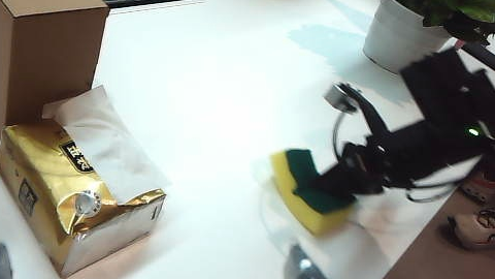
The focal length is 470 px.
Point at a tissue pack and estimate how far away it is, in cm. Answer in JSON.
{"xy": [74, 216], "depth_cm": 38.1}
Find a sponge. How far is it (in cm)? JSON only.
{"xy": [320, 211], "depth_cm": 54.1}
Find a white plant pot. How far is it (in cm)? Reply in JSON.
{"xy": [397, 40], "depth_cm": 91.0}
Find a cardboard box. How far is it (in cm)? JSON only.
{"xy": [14, 23], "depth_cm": 38.0}
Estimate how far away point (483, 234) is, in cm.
179.1
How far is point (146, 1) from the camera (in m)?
0.87
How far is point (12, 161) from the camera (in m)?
0.42
